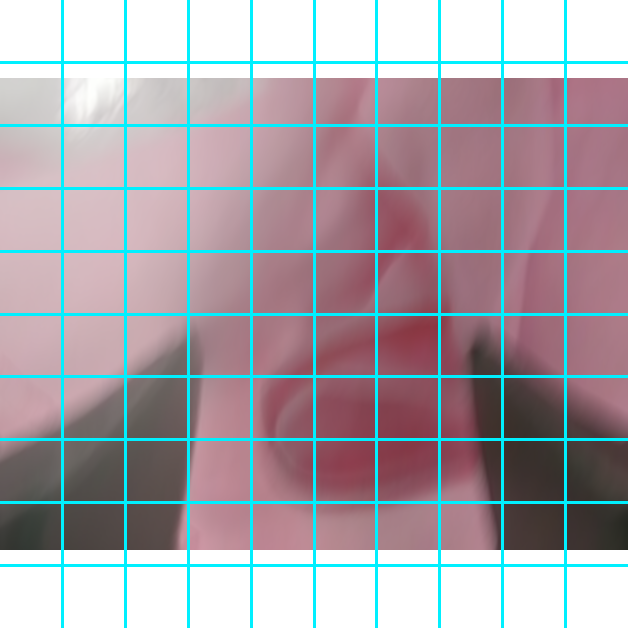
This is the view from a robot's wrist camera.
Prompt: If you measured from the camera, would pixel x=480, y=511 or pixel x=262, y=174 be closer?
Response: Between pixel x=480, y=511 and pixel x=262, y=174, the lens is nearest to pixel x=262, y=174.

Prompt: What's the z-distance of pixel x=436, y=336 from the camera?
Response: As far as I can tell, pixel x=436, y=336 is 0.153 m from the camera.

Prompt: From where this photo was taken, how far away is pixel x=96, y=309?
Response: The depth of pixel x=96, y=309 is 0.155 m.

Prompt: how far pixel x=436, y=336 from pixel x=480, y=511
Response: Taking depth into account, pixel x=436, y=336 and pixel x=480, y=511 are 0.043 m apart.

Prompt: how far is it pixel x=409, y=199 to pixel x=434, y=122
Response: A string stretched from pixel x=409, y=199 to pixel x=434, y=122 would measure 0.015 m.

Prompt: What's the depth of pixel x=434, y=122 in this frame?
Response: In camera coordinates, pixel x=434, y=122 has a depth of 0.137 m.

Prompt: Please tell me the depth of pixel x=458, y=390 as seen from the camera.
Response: As far as I can tell, pixel x=458, y=390 is 0.154 m from the camera.

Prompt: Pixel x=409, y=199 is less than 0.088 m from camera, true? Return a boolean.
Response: false

